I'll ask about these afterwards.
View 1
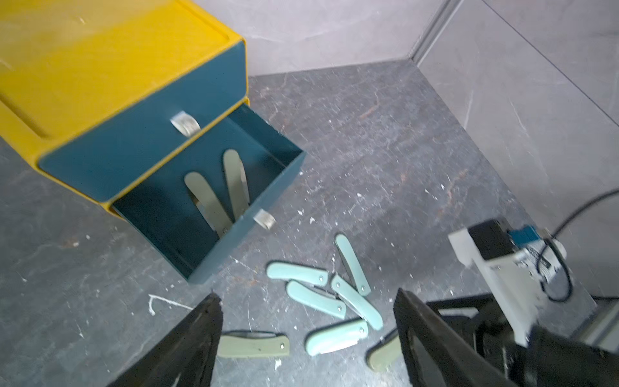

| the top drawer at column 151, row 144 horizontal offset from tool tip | 5.6 inches to the left |
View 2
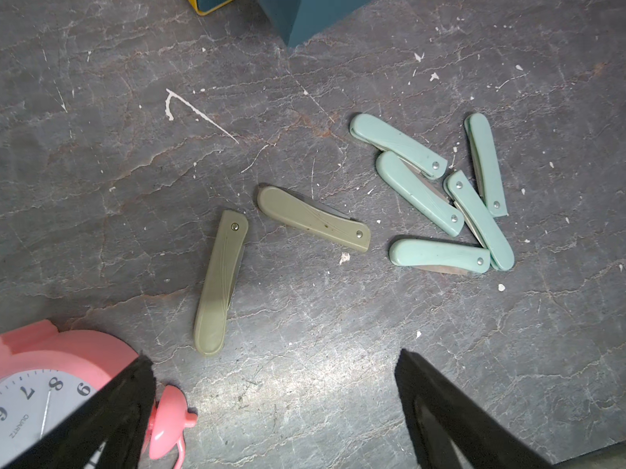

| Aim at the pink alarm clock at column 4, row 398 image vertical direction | Down |
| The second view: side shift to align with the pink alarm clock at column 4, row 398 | 6.0 inches to the left |
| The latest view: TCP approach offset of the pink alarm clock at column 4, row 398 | 1.1 inches |
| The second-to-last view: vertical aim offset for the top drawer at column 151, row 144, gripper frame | 1.2 inches up |
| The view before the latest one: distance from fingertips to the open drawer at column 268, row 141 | 9.9 inches |
